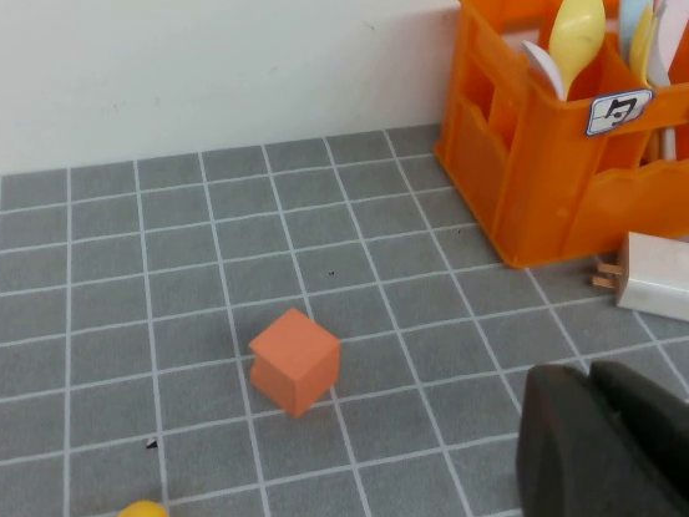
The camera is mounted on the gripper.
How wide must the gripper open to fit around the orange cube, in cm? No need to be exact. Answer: Looks like 5 cm.
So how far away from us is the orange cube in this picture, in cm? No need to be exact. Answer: Close to 41 cm.
